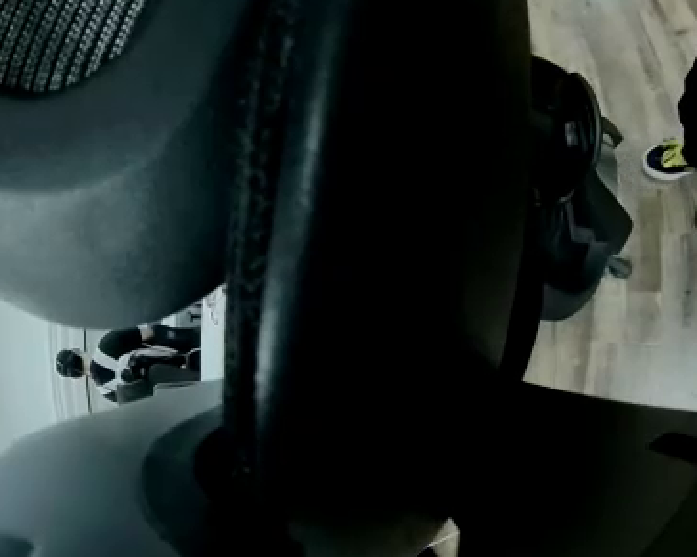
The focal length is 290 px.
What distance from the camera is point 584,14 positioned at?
1.887 ft

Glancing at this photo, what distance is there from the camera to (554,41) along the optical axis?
0.696 meters

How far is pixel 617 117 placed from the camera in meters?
0.605

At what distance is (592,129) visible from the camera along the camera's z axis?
216 mm

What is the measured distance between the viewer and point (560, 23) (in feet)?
2.163

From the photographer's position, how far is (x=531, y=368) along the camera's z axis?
86.6 centimetres
